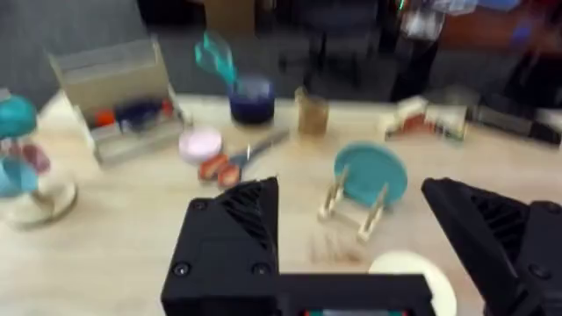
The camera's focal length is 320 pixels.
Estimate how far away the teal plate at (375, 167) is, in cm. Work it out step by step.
True size ≈ 9.0 cm
Edges: (348, 175), (405, 172)
Apparent size = √((405 - 348)² + (175 - 172)²) = 57 px
Depth = focal length · true size / apparent size = 320 · 9.0 / 57 = 50.5 cm
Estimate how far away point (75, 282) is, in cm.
42.4
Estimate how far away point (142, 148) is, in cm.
60.3
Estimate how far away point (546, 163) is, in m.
0.624
